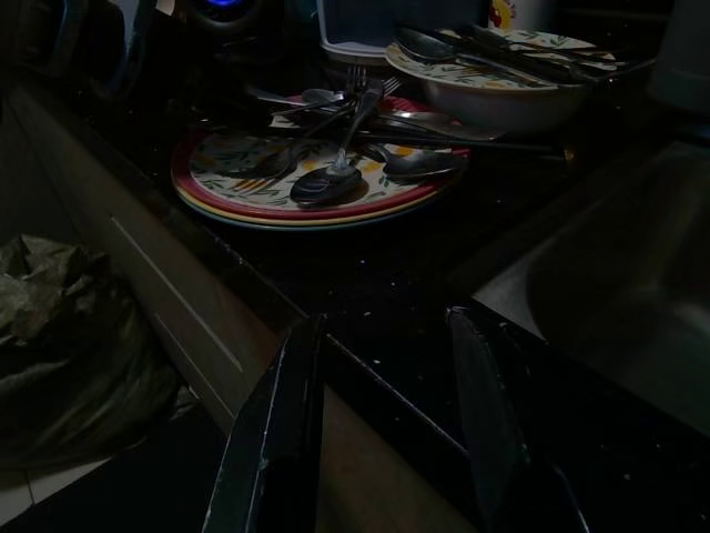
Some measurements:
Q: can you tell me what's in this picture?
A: it's a dim kitchen counter with stacked patterned plates and a bowl holding cutlery, next to a metal sink, with the gripper's dark jaws in front.
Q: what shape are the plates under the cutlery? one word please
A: round
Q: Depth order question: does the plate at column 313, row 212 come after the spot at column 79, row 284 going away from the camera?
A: No.
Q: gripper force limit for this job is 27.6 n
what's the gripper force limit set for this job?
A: 27.6 n
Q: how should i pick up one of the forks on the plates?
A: grip it by the handle and lift slowly so the other cutlery doesn't slide off.
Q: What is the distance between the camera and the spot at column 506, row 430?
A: Maybe 7.1 cm.
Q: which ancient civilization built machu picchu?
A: the inca
